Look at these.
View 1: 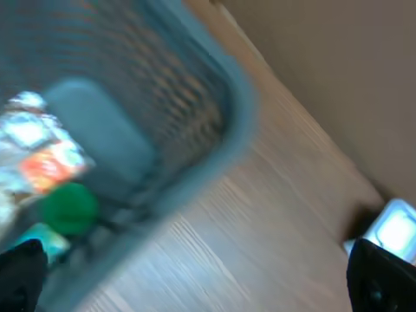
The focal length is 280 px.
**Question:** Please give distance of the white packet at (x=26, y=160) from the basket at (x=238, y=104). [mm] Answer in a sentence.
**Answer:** Measured point to point, the white packet at (x=26, y=160) and the basket at (x=238, y=104) are 311 millimeters apart.

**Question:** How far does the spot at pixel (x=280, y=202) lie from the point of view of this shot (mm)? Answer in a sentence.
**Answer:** The spot at pixel (x=280, y=202) has a depth from the camera of 577 millimeters.

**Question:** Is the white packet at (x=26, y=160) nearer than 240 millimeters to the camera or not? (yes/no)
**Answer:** no

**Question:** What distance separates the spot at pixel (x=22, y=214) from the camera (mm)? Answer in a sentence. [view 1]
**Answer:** The spot at pixel (x=22, y=214) sits 385 millimeters from the camera.

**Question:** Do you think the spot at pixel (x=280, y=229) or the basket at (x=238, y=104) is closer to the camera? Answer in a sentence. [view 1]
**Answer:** Of the spot at pixel (x=280, y=229) and the basket at (x=238, y=104), the one in front from the camera's view is the basket at (x=238, y=104).

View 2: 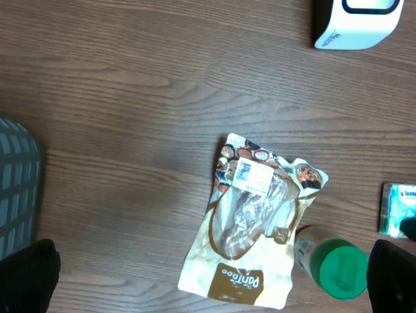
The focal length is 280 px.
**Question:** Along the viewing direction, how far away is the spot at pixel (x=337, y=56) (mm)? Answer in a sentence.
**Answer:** Measured from the camera, the spot at pixel (x=337, y=56) is 408 millimeters away.

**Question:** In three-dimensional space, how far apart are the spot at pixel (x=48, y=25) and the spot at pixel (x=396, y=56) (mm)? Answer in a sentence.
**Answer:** The distance from the spot at pixel (x=48, y=25) to the spot at pixel (x=396, y=56) is 493 millimeters.

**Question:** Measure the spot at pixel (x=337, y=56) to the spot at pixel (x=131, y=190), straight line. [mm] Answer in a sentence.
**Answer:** From the spot at pixel (x=337, y=56) to the spot at pixel (x=131, y=190) it is 350 millimeters.

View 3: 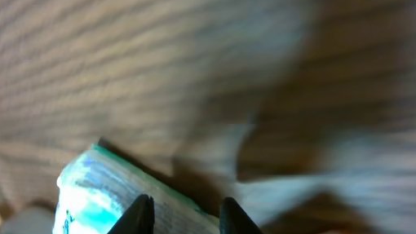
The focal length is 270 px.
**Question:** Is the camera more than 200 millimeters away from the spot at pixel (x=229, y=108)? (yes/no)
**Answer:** no

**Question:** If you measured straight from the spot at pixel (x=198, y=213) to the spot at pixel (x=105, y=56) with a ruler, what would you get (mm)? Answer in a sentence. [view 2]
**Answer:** The real-world distance between the spot at pixel (x=198, y=213) and the spot at pixel (x=105, y=56) is approximately 250 millimeters.

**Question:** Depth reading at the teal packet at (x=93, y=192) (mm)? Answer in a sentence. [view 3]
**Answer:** In camera coordinates, the teal packet at (x=93, y=192) has a depth of 106 millimeters.

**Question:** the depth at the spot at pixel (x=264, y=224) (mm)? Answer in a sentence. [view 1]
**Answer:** The range from the camera to the spot at pixel (x=264, y=224) is 553 millimeters.

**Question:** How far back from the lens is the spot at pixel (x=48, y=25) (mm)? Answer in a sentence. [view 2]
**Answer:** Looking through the camera, the spot at pixel (x=48, y=25) is about 367 millimeters away.

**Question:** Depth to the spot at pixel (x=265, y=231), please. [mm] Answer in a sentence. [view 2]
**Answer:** The spot at pixel (x=265, y=231) is at a depth of 391 millimeters.

